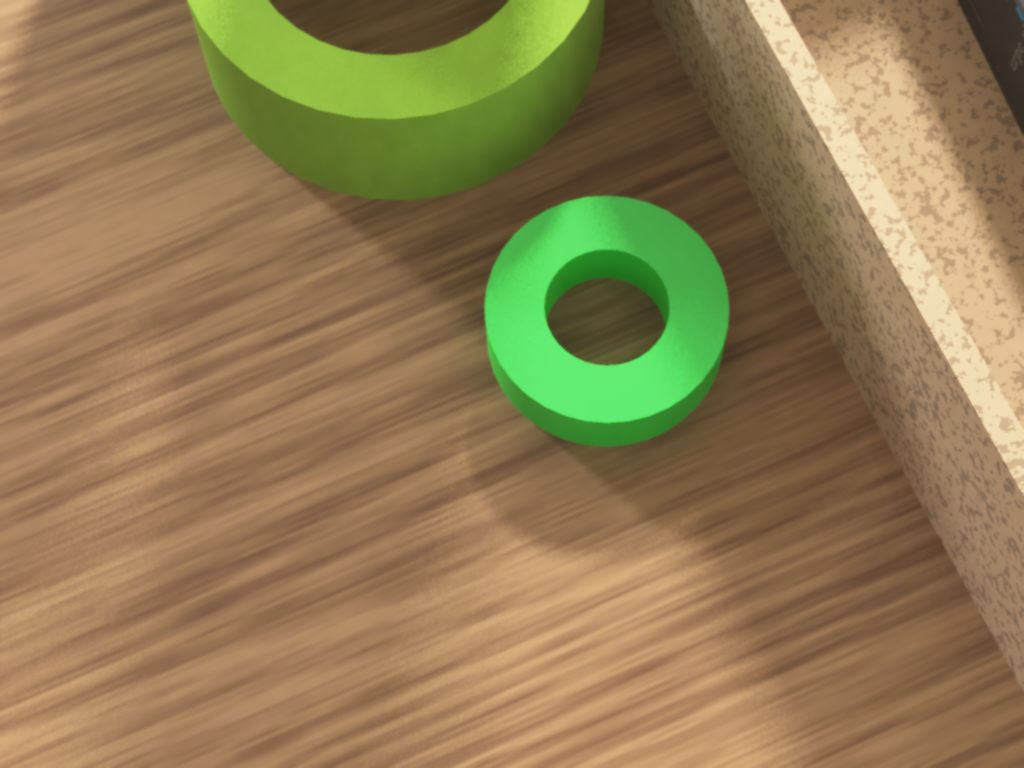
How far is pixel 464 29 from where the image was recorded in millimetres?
617

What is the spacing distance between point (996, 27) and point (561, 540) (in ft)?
0.588

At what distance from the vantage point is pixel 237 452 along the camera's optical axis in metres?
0.576

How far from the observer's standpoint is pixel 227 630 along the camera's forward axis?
56.0 cm

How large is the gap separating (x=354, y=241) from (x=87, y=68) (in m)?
0.092

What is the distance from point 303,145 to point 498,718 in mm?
156

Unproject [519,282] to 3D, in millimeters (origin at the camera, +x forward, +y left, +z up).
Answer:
(570, -2, 26)

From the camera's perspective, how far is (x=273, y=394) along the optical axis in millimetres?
581

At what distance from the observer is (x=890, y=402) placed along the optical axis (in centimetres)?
55.7

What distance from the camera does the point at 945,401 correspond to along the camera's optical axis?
51.5 cm

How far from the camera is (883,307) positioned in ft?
1.740

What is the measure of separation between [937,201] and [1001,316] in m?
0.036

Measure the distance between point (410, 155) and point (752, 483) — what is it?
0.122m

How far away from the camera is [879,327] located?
0.540 meters

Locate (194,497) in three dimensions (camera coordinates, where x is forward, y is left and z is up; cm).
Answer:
(57.2, 8.1, -2.9)

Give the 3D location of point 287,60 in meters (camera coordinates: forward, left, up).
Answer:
(0.561, 0.056, 0.081)

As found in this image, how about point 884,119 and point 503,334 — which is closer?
point 503,334

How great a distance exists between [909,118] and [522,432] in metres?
0.137

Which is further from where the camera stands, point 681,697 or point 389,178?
point 389,178

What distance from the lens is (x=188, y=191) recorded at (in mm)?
602
